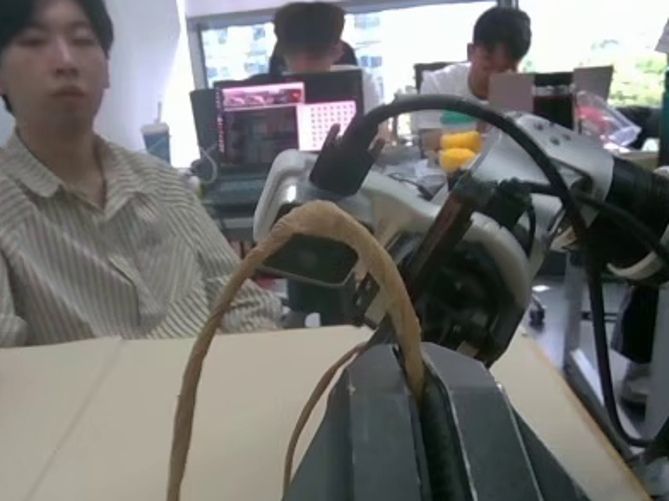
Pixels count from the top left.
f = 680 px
Roughly how far is pixel (35, 120) from pixel (77, 253) in the actual scene in inches? Answer in a sentence. Answer: As the crow flies, pixel (35, 120) to pixel (77, 253) is 7.4 inches.
Roughly how far is pixel (38, 67) from pixel (149, 233) in the actual scene in inches? Answer in a sentence. Answer: As the crow flies, pixel (38, 67) to pixel (149, 233) is 10.5 inches.
Roughly how far is pixel (103, 231) from pixel (620, 469) in the actual scene in inches? Answer in a sentence. Answer: As the crow flies, pixel (103, 231) to pixel (620, 469) is 30.5 inches.
Depth of pixel (149, 233) from the viewer in inches? Answer in a sentence. Answer: The distance from the camera to pixel (149, 233) comes out to 39.7 inches.
Estimate the distance between the camera and pixel (620, 469). (Unit: inches) Answer in a sentence. Answer: Seen from the camera, pixel (620, 469) lies at a depth of 16.2 inches.
